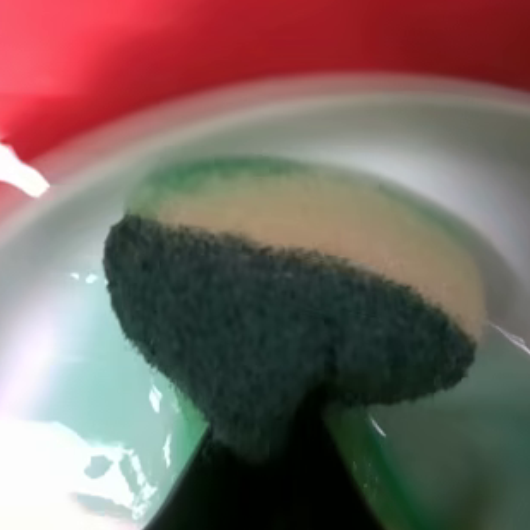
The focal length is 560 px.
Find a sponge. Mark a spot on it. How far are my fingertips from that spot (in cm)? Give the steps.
Where the fingertips would meet: pixel (264, 433), depth ~ 9.5 cm
Sponge: pixel (294, 275), depth ~ 8.9 cm
Ahead = object depth - fingertip depth = 8.9 - 9.5 = -0.6 cm
Right of the fingertips ~ 0.5 cm
Down from the fingertips ~ -2.8 cm
Total distance = sqrt(ahead**2 + right**2 + down**2) = sqrt((-0.6)**2 + 0.5**2 + (-2.8)**2) = 2.9 cm
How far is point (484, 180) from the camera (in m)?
0.099
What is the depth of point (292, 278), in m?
0.089
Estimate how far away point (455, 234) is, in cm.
10.0
